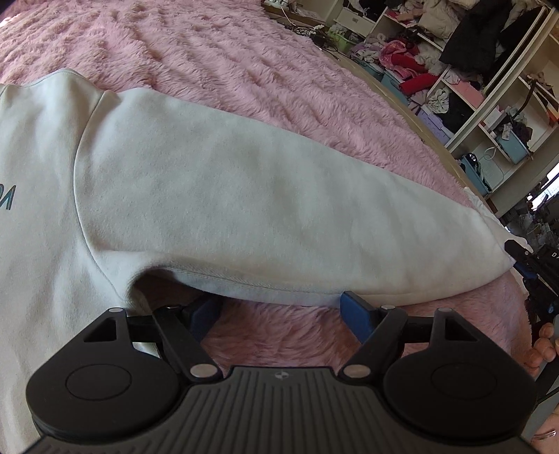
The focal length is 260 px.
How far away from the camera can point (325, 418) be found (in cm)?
4.5

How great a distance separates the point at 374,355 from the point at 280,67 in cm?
43.2

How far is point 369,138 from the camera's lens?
1.066 ft

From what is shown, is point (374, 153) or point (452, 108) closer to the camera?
point (374, 153)

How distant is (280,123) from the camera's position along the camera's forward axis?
0.258 metres

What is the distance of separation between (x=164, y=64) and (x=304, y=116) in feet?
0.635

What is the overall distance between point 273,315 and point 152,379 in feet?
0.323

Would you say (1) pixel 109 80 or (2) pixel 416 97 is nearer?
(1) pixel 109 80

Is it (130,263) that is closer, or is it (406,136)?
(130,263)

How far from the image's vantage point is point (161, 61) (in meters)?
0.261

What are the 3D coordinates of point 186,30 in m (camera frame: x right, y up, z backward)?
(-0.188, 0.400, -0.377)

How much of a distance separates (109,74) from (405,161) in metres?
0.401

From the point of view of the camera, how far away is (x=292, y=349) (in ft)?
0.456

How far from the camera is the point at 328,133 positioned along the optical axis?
284mm

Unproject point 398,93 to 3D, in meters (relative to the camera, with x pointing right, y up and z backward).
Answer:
(0.893, 1.057, -1.636)

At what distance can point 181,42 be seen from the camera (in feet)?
1.060

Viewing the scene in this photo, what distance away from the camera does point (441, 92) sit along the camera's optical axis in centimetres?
141.3

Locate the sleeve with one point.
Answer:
(244, 210)
